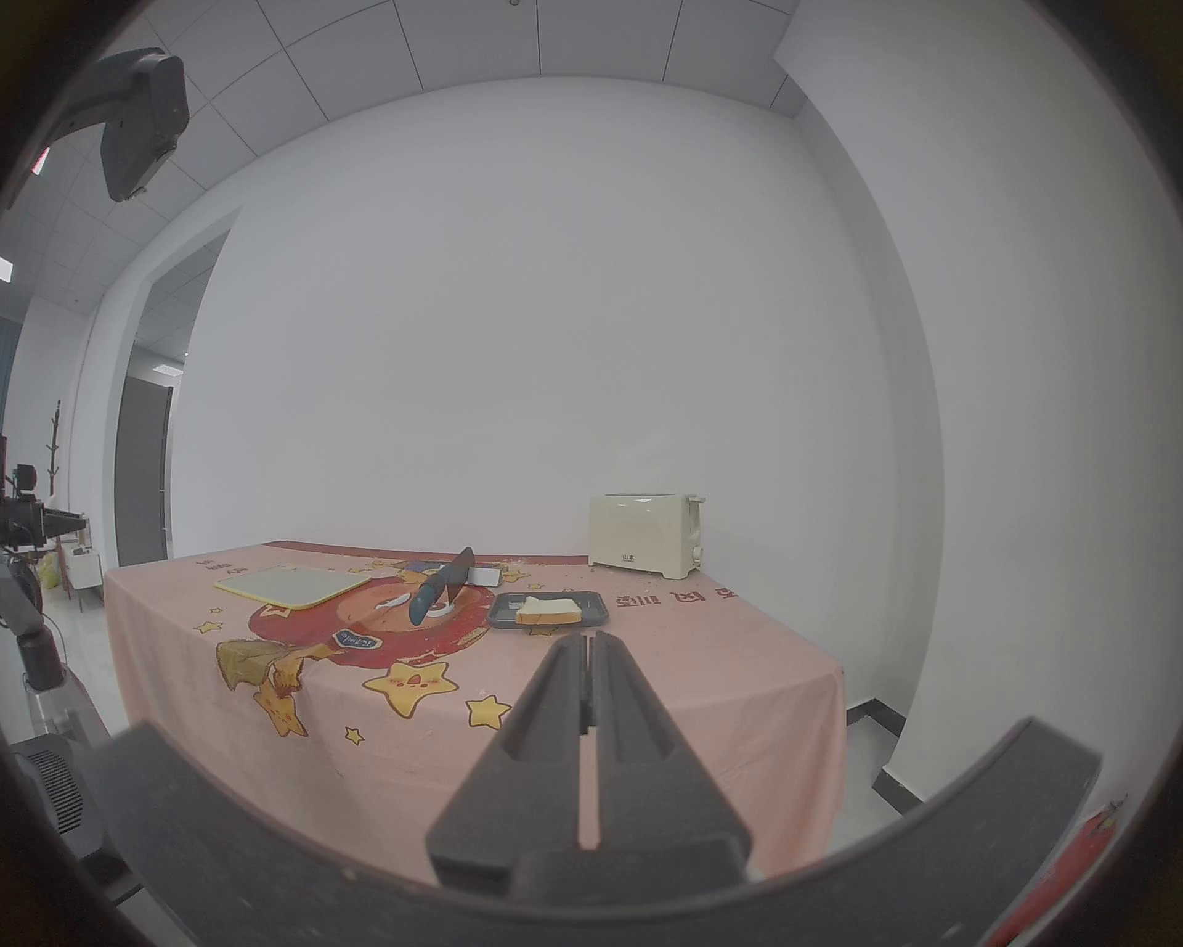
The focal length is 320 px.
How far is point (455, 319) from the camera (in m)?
0.82
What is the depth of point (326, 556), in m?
0.64
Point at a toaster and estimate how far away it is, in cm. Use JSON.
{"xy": [634, 531], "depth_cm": 64.5}
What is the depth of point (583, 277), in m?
0.85
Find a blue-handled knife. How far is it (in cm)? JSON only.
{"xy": [453, 573], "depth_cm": 44.0}
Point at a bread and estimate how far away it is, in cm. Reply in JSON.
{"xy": [536, 610], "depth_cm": 36.5}
